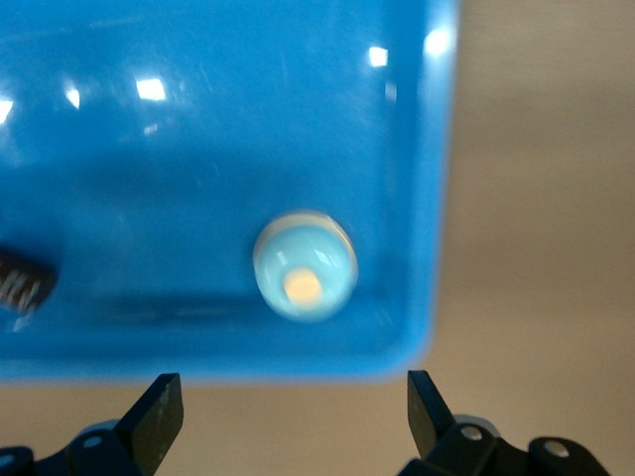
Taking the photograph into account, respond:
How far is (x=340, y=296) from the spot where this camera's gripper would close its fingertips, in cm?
7.8

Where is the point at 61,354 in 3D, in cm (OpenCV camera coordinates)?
(-17.5, 7.8, 25.7)

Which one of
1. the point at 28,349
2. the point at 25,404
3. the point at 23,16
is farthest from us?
the point at 25,404

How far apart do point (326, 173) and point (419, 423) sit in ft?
0.510

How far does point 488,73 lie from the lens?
0.737ft

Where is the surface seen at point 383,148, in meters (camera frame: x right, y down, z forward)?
(0.039, -0.056, 0.235)

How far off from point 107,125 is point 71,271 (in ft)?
0.353

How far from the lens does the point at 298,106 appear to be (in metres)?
0.228

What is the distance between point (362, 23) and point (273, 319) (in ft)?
0.643

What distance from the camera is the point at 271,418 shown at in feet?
1.019

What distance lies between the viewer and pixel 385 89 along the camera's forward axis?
224mm

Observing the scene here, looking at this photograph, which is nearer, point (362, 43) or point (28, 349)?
point (362, 43)

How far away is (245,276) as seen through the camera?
0.873ft

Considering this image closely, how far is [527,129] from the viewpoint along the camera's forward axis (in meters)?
0.235

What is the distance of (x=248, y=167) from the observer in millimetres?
242

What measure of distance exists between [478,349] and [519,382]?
0.153 feet

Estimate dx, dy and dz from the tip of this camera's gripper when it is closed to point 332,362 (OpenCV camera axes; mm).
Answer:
(19, 21, 88)

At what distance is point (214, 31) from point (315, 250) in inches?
5.40

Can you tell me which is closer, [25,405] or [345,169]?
[345,169]

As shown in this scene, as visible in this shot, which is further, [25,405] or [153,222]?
[25,405]

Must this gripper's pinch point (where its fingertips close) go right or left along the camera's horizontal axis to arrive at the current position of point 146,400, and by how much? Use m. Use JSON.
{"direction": "left", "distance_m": 0.047}

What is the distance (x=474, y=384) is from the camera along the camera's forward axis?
29.7 centimetres

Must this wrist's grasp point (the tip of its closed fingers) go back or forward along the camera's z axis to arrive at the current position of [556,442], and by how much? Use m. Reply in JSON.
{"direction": "back", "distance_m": 0.068}

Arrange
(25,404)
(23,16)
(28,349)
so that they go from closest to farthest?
(23,16)
(28,349)
(25,404)

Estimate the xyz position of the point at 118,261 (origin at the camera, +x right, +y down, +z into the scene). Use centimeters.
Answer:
(-13.9, 1.5, 26.5)

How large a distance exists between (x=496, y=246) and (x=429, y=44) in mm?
140

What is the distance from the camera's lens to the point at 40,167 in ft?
0.800
